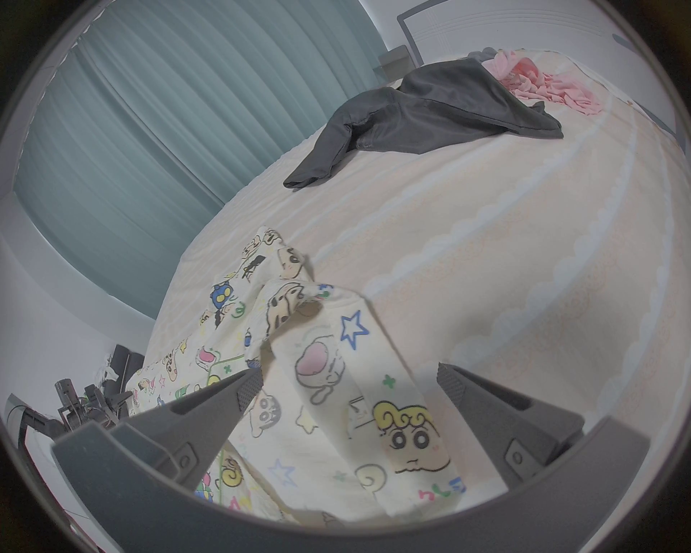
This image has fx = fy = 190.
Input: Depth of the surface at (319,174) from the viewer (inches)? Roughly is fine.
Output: 12 in
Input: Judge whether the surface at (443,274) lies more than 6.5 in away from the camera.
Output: no
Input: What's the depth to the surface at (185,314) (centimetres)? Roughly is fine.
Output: 37 cm
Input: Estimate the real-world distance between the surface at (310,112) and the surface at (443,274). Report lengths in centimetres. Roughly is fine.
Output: 147 cm
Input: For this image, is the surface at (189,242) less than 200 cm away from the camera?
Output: yes
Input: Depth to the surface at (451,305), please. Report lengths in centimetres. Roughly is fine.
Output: 11 cm
